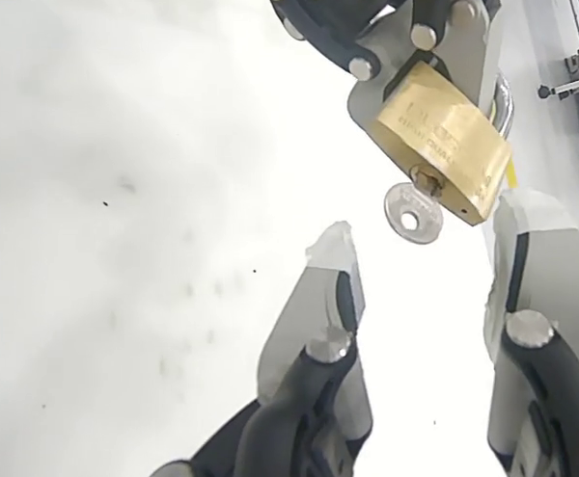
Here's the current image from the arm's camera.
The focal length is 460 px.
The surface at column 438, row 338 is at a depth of 38.4 centimeters.
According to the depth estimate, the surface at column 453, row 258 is 41.0 centimeters from the camera.
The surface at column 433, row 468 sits 36.0 centimeters from the camera.
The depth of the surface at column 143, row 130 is 26.4 centimeters.
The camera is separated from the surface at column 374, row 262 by 34.8 centimeters.
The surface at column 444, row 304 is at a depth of 39.5 centimeters.
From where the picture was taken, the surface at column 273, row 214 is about 30.2 centimeters away.
